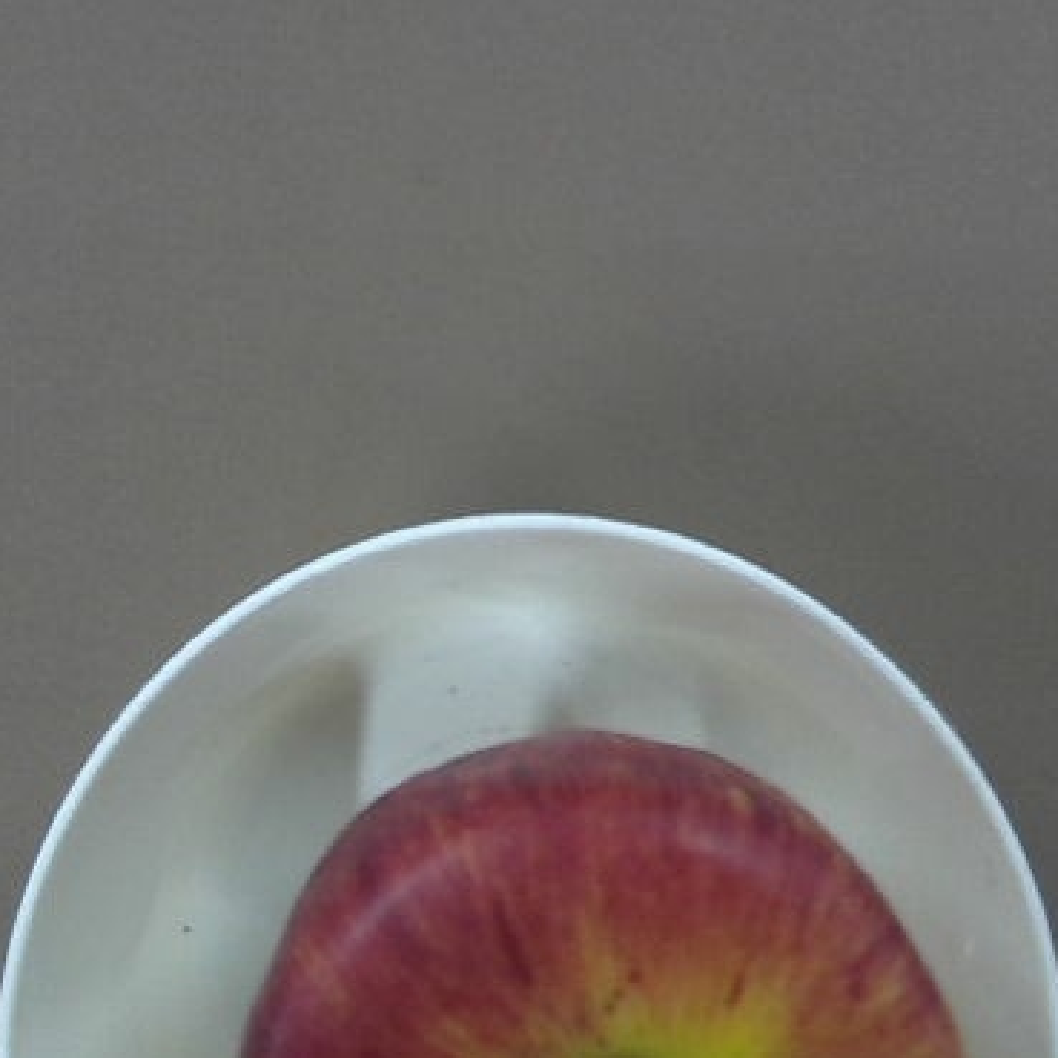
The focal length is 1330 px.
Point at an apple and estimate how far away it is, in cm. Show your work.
Location: (572, 913)
Opposite edges: (291, 914), (893, 914)
Size in pixels = 893 - 291 = 602 px
True size: about 7.2 cm
Depth = focal length * true size / size in pixels = 1330 * 7.2 / 602 = 15.9 cm
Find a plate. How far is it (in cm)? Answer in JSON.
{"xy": [420, 646], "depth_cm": 18.6}
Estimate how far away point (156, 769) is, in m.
0.17
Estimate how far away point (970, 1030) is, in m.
0.17
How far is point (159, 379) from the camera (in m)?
0.20
